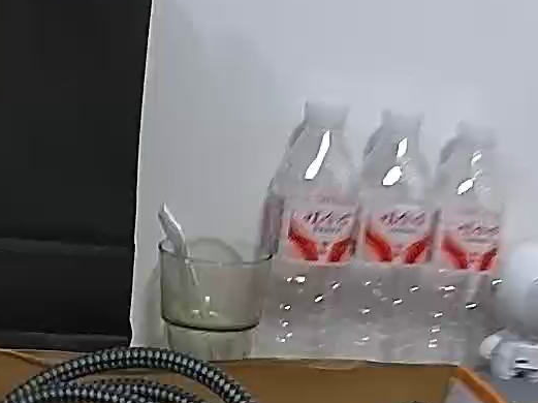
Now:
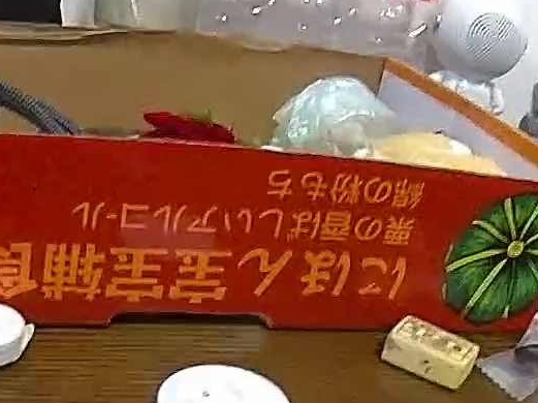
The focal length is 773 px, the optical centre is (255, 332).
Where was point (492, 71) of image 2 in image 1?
out of view
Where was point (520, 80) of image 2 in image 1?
out of view
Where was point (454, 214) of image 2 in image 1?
out of view
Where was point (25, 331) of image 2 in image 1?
out of view
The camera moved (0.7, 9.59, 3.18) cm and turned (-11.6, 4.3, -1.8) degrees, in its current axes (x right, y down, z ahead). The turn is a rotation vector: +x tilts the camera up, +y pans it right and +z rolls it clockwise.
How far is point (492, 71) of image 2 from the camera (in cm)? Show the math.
In image 1: out of view, so can't triangulate
Depth by eye ≈ 59.4 cm
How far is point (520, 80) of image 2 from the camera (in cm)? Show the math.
In image 1: out of view, so can't triangulate
Depth by eye ≈ 67.2 cm
